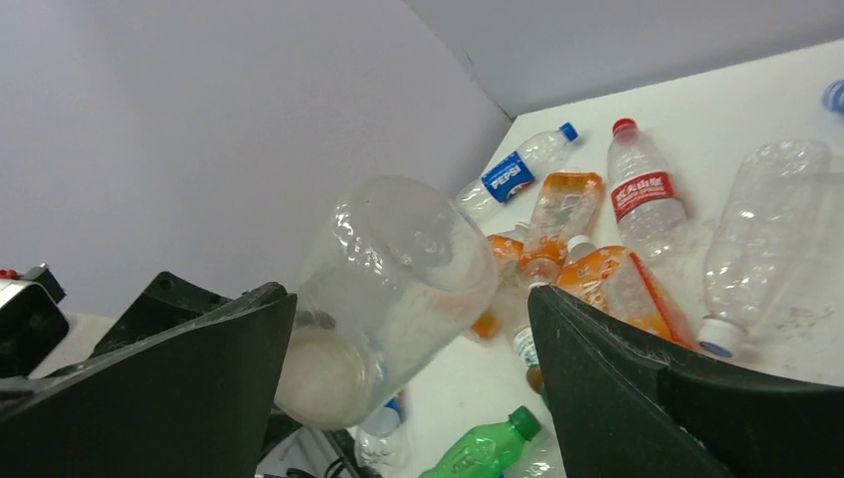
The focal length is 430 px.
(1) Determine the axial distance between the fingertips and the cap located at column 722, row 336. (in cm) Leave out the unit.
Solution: 7.7
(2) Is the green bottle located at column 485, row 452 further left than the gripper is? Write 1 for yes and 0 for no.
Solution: 0
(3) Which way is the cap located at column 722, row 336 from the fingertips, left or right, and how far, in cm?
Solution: 24.5 to the right
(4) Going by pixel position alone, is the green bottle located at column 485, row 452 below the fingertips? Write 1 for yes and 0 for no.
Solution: 1
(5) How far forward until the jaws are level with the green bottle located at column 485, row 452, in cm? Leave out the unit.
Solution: 3.0
